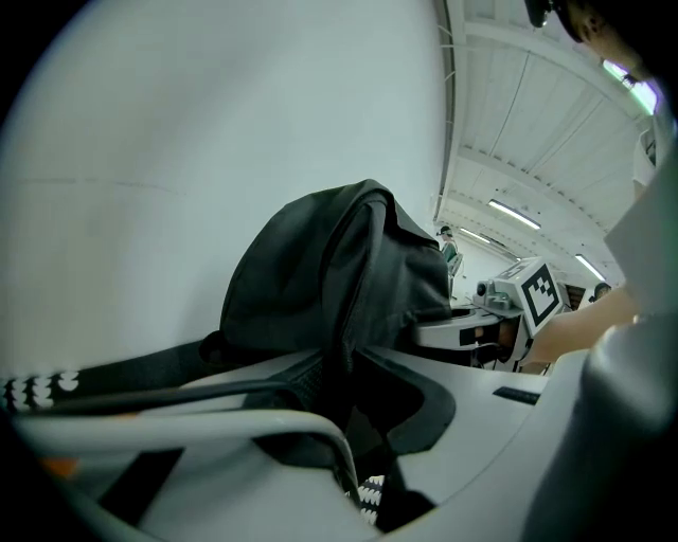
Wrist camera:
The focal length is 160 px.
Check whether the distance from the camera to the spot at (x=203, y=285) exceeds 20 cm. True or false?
true
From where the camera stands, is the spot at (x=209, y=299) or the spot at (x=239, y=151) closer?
the spot at (x=239, y=151)
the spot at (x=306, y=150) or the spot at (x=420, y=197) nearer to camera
the spot at (x=306, y=150)
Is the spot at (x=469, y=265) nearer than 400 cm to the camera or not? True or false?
false
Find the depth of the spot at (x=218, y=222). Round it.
around 23 cm
